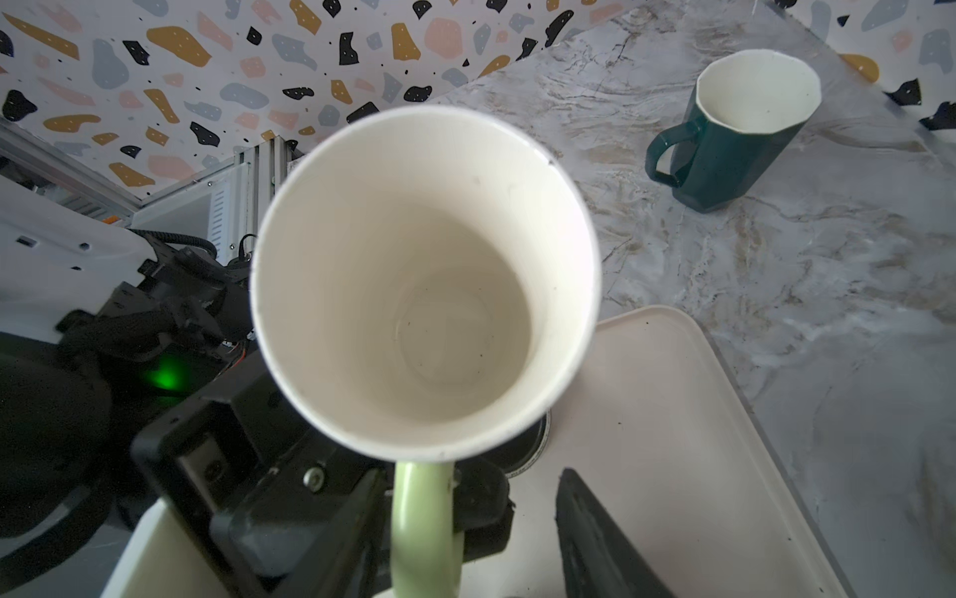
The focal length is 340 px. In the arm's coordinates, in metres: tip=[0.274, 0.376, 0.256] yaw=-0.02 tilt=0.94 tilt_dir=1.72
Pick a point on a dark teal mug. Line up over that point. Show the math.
Dark teal mug: pixel (755, 98)
Where the gripper would land: (466, 487)
Error right in the picture ~ 0.228 m
Error up in the picture ~ 0.276 m
Picture right, in the arm's axes = (cos(yaw), sin(yaw)) = (cos(-0.02), sin(-0.02)) = (1.000, -0.020)
Picture up, in the arm's axes = (-sin(yaw), cos(yaw)) = (0.020, 1.000)
Move = error right * picture right + error up * picture up = 0.228 * (1.000, -0.020) + 0.276 * (0.020, 1.000) = (0.234, 0.271) m
New position = tip + move = (0.274, 0.376) + (0.234, 0.271) = (0.508, 0.647) m
Length of the move = sqrt(0.234**2 + 0.271**2) = 0.358 m
Lined up already (within 0.02 m)? 0.358 >= 0.02, so no
